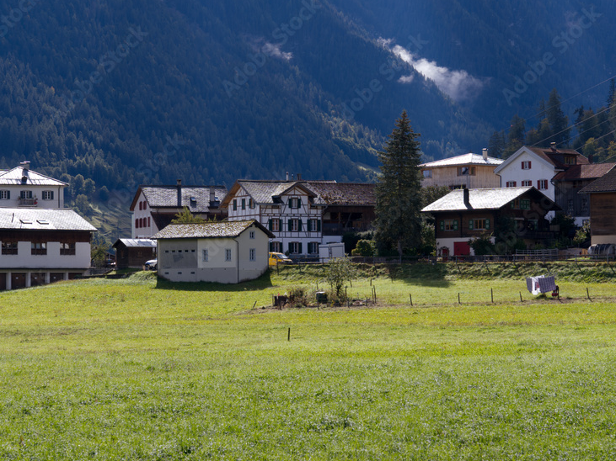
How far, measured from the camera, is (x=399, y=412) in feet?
64.8

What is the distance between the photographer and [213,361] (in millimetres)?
28233

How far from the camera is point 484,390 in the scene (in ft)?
71.2

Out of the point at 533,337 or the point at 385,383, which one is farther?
the point at 533,337

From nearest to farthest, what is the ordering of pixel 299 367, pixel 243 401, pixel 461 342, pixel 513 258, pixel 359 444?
1. pixel 359 444
2. pixel 243 401
3. pixel 299 367
4. pixel 461 342
5. pixel 513 258

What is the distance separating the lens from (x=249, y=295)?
218 feet

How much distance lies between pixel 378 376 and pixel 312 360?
4.24m

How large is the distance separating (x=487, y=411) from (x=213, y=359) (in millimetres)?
11989

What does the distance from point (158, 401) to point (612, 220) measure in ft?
219

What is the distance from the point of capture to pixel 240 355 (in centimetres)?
2988

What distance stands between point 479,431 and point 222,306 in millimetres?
42440

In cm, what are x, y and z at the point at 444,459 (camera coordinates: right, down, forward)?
(289, 486, 1673)

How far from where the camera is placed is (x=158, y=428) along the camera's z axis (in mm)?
18780

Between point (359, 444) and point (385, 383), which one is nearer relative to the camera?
point (359, 444)

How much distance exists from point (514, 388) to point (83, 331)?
27.7m

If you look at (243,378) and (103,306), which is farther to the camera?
(103,306)

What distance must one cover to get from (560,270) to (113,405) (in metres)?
55.0

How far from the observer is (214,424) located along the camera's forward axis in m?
19.1

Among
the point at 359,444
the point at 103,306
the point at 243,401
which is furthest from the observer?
the point at 103,306

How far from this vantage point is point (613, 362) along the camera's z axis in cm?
2487

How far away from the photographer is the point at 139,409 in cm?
2039

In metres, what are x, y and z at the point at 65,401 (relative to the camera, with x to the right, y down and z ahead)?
(-6.47, 4.57, 21.20)

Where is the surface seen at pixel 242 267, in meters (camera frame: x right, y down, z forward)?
(-6.56, 3.66, 78.87)
